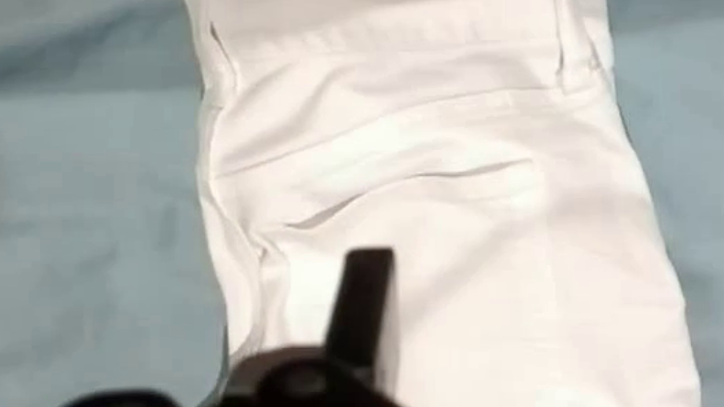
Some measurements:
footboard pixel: Footboard not found
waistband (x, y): [383, 13]
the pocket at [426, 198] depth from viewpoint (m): 0.457
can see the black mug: No
